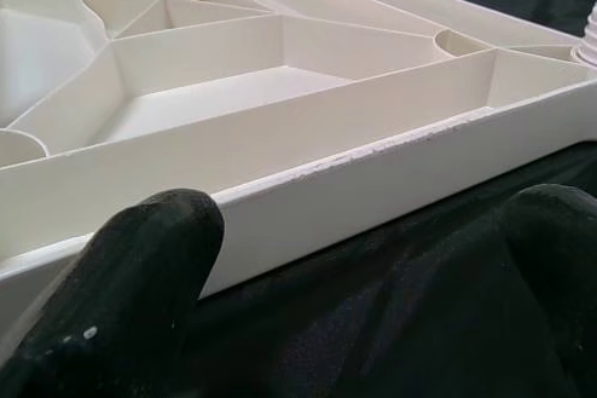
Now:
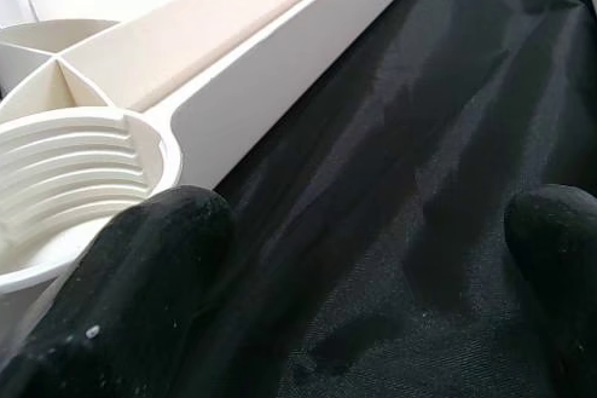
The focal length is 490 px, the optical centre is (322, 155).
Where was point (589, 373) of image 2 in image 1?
on the gripper
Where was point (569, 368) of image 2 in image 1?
on the gripper
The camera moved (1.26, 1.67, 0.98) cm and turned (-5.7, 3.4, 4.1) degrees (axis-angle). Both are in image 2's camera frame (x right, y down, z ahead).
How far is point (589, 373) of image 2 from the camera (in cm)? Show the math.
In image 1: it moves with the camera, so can't triangulate
Estimated depth ~ 7.3 cm
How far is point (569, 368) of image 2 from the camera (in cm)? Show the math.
In image 1: it moves with the camera, so can't triangulate
Estimated depth ~ 7.9 cm
